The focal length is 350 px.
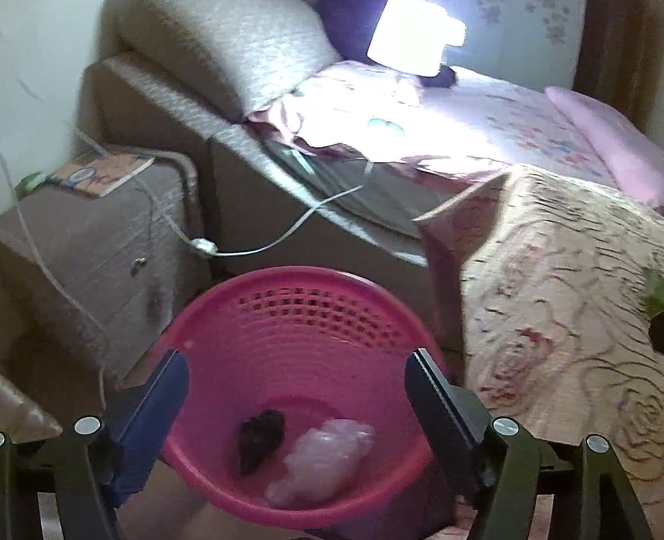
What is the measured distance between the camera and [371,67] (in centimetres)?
119.5

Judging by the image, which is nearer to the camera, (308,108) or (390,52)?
(390,52)

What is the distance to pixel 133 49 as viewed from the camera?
2.472 feet

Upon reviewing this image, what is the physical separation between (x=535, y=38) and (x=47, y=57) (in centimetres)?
381.8

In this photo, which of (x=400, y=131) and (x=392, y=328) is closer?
(x=392, y=328)

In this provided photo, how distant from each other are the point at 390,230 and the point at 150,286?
57.7 cm

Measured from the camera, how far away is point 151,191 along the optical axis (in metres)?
0.688

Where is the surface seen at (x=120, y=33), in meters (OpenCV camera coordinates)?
(-0.579, -0.680, 0.707)

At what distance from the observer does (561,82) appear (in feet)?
8.786

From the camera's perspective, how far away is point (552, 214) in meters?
0.305

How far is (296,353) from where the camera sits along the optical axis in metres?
0.337

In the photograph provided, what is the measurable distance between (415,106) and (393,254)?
1.876ft

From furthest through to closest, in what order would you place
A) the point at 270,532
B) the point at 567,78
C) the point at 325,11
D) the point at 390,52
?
the point at 567,78 > the point at 325,11 > the point at 390,52 > the point at 270,532

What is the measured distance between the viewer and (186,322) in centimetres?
25.3

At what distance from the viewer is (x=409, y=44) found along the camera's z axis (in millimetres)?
670

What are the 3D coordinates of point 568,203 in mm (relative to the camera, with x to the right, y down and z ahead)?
(270, -73, 332)

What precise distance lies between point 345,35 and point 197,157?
37.33 inches

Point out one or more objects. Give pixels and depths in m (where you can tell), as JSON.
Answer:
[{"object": "dark scrap", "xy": [259, 438], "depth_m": 0.330}, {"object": "crumpled clear wrapper", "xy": [323, 464]}, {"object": "pink plastic basket", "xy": [294, 320], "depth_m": 0.319}, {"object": "nightstand", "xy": [87, 240], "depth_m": 0.544}]
